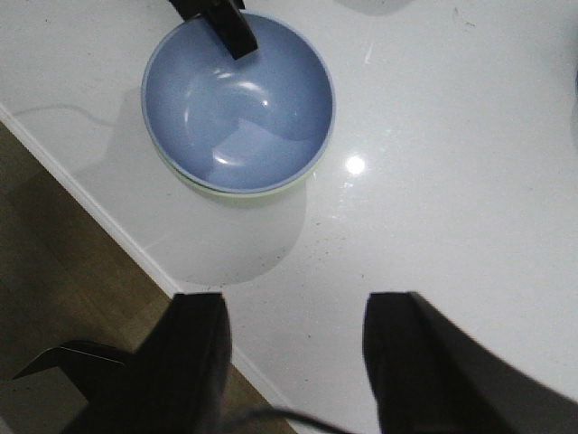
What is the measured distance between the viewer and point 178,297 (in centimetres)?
10.3

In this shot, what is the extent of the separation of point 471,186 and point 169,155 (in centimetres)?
24.8

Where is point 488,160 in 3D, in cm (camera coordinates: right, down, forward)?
(17.6, -4.0, 39.0)

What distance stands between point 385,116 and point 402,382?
0.349 m

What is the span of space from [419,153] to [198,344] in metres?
0.338

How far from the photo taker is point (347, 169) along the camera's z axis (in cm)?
37.8

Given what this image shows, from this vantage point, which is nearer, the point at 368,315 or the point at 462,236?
the point at 368,315

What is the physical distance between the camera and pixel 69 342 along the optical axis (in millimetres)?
986

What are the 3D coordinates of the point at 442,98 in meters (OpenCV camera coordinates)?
(0.147, -0.101, 0.418)

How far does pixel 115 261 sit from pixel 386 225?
2.953 feet

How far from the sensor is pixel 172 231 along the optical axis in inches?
13.56

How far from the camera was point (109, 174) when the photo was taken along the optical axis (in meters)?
0.362

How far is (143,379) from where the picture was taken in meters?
0.080

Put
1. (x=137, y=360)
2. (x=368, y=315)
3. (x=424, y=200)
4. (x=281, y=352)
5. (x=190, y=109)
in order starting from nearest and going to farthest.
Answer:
1. (x=137, y=360)
2. (x=368, y=315)
3. (x=281, y=352)
4. (x=190, y=109)
5. (x=424, y=200)

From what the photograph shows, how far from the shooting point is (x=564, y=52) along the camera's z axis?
45.4 centimetres

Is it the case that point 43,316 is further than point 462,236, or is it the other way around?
point 43,316

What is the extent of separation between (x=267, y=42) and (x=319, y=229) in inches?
5.83

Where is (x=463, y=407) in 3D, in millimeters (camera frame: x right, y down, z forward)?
(30, 34, 75)

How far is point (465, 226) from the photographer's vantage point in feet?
1.184

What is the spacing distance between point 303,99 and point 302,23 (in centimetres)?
14.1

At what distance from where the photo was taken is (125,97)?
396mm

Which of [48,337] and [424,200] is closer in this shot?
[424,200]

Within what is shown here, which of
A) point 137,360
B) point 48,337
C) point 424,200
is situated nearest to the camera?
point 137,360
